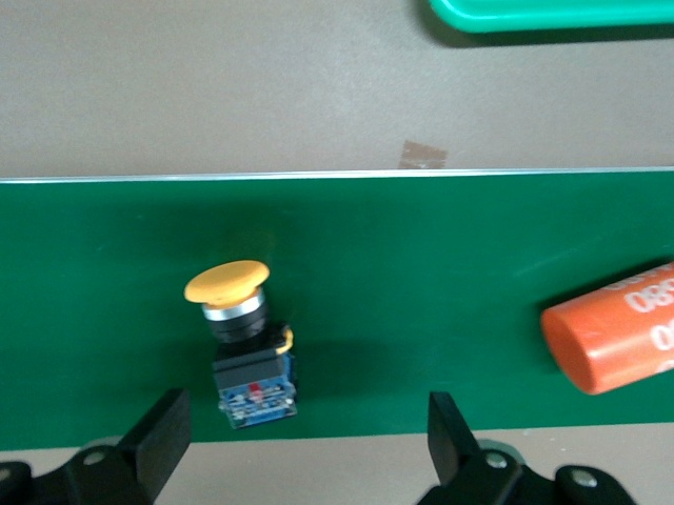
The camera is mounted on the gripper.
**Question:** If the arm adds an item to the right end of the row formed by the yellow-capped button at pixel (228, 284) and the orange cylinder at pixel (609, 337), which one does it go next to, the orange cylinder at pixel (609, 337) or the yellow-capped button at pixel (228, 284)?
[a] the orange cylinder [b] the yellow-capped button
**Answer:** [a]

**Question:** Choose false or true: the yellow-capped button at pixel (228, 284) is to the left of the orange cylinder at pixel (609, 337).
[a] true [b] false
**Answer:** [a]

